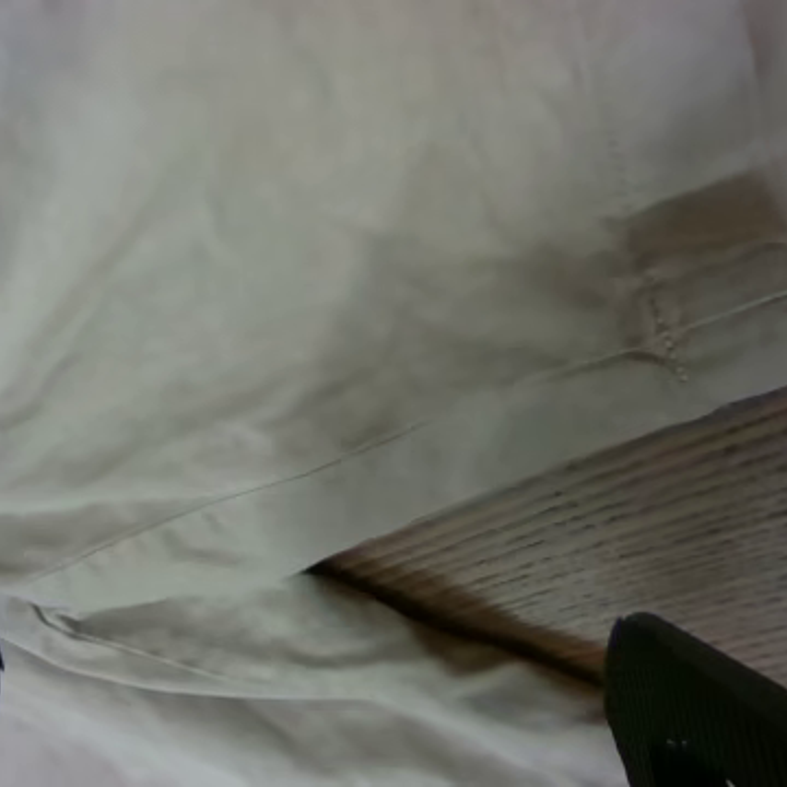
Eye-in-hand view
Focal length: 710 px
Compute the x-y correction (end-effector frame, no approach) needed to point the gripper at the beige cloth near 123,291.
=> Left: 5.3 cm; up: 1.1 cm.
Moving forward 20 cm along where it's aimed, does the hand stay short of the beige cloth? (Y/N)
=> N.
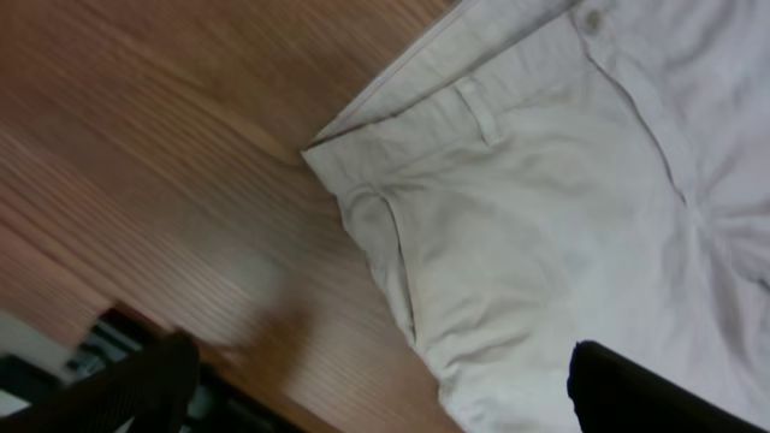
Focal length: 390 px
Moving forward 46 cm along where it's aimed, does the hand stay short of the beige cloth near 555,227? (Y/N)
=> N.
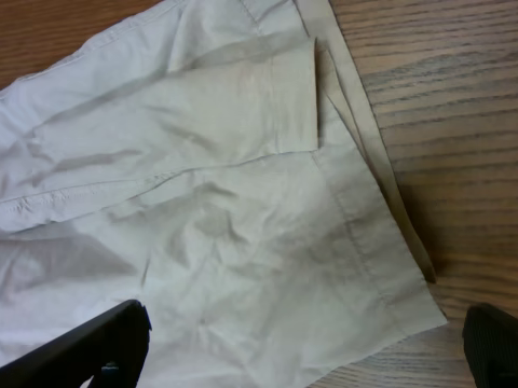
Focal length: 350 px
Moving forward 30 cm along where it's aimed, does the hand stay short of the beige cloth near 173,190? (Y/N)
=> N.
